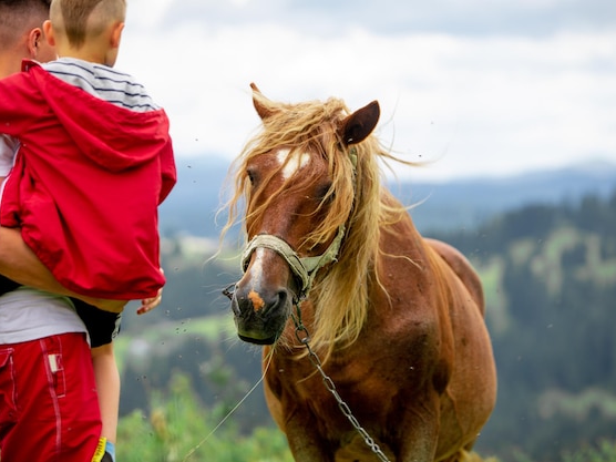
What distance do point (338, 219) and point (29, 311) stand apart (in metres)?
2.00

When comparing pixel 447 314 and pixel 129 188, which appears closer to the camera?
pixel 129 188

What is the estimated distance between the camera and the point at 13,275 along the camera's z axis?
5.18m

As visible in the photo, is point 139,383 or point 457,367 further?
point 139,383

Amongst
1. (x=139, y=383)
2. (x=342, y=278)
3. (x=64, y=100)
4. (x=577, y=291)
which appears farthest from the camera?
(x=577, y=291)

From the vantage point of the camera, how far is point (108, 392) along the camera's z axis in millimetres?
5753

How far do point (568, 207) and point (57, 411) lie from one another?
245 feet

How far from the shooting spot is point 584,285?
7202cm

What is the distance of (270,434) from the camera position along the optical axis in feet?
78.2

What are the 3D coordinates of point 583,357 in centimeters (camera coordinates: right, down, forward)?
(1050, 482, 6896)

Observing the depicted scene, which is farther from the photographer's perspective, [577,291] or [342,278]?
[577,291]

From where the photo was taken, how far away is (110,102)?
523 centimetres

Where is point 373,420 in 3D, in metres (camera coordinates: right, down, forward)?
(0.31, 0.89, 8.50)

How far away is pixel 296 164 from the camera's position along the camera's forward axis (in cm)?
695

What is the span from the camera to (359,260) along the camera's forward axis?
7.80 meters

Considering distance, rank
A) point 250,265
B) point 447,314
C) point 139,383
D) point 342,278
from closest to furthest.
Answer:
point 250,265 < point 342,278 < point 447,314 < point 139,383

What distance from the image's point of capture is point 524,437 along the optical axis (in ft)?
170

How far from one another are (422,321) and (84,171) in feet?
11.7

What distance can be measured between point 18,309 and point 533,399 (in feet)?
209

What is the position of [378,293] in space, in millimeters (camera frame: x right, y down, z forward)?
(324, 286, 8327)

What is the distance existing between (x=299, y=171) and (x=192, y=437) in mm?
11013

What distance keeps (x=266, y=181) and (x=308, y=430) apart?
222 centimetres

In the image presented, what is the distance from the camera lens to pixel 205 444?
19.8 metres
